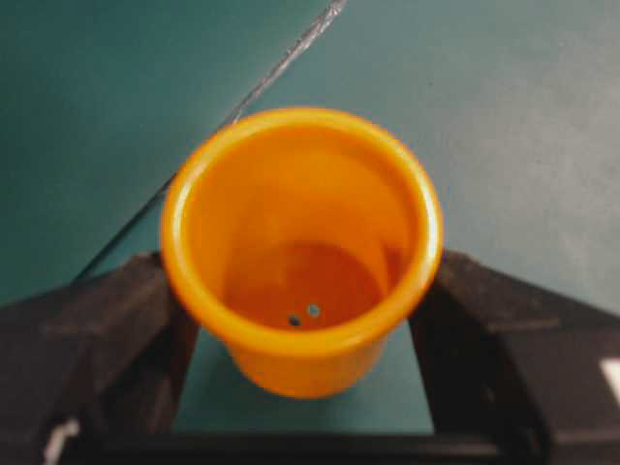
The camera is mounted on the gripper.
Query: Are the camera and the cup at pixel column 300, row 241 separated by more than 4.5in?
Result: yes
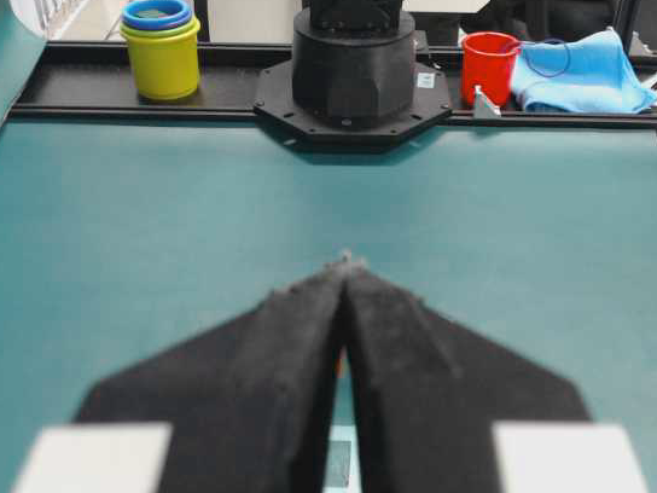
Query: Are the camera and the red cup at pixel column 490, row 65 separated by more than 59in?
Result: no
